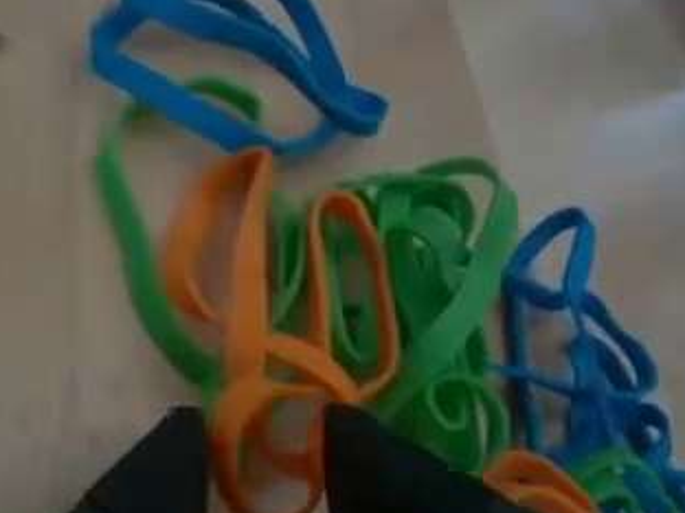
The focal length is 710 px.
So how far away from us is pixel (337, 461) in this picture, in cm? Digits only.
9.4
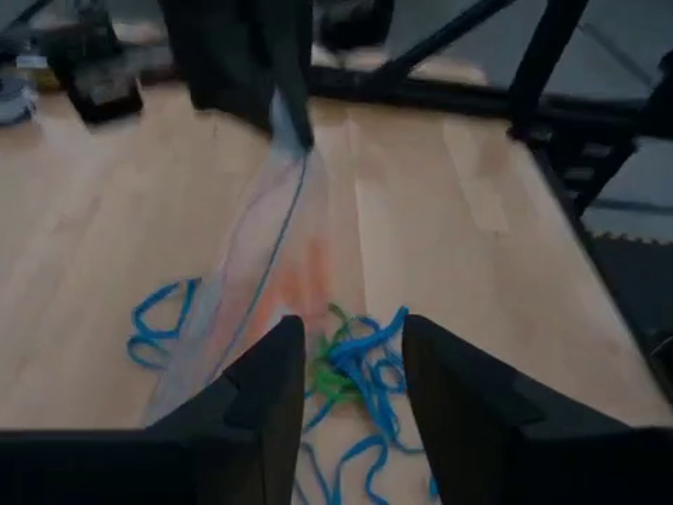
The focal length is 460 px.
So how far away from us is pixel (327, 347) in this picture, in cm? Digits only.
36.1
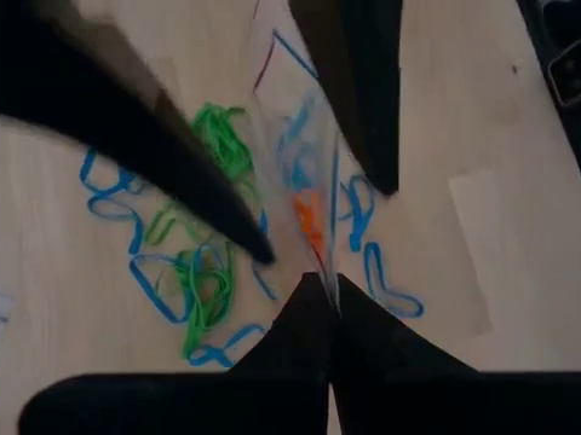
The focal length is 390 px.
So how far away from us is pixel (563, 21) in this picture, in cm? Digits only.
36.9
